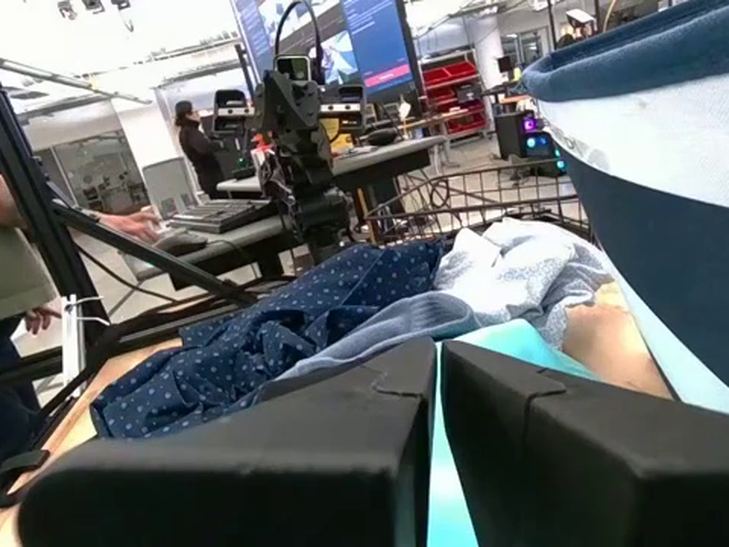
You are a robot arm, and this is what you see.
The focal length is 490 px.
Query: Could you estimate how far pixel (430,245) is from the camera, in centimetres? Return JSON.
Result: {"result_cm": 54.0}
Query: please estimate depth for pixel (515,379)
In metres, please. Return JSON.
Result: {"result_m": 0.075}
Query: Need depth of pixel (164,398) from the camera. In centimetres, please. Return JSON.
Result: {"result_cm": 31.1}
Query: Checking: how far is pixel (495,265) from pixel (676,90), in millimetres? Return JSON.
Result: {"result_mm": 387}
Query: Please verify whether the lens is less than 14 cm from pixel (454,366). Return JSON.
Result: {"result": true}
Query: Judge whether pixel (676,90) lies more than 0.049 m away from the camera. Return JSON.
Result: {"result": true}
